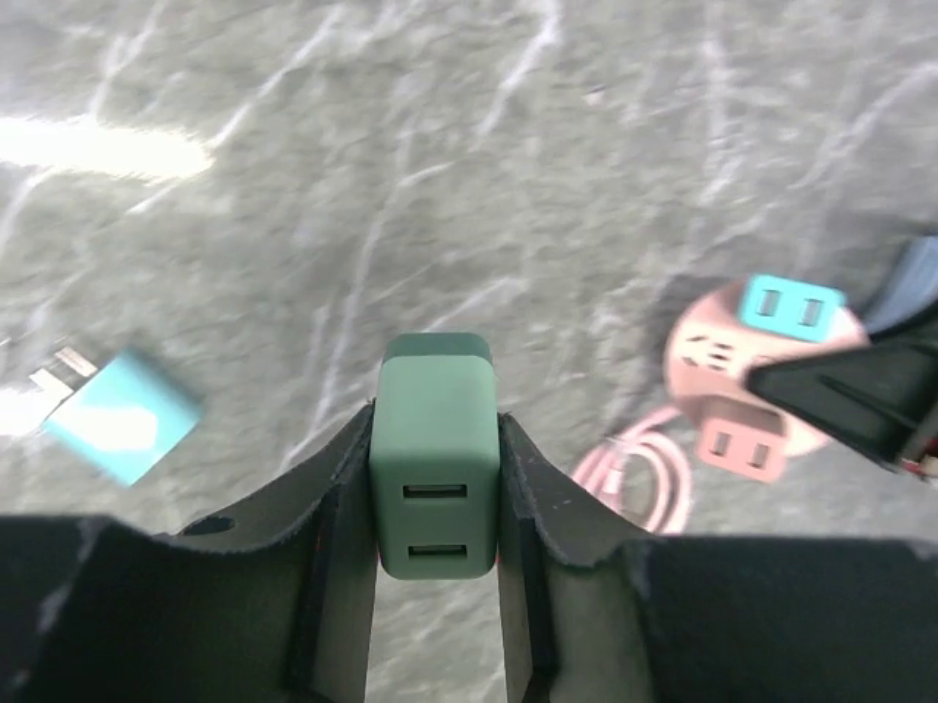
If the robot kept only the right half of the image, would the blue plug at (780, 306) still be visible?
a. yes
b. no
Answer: a.
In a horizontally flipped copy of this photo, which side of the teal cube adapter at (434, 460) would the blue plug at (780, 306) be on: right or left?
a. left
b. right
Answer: a.
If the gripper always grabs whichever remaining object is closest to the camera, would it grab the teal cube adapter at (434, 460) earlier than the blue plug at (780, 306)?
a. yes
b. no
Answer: a.
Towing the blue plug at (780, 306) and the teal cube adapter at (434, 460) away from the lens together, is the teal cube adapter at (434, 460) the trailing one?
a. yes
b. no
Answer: a.
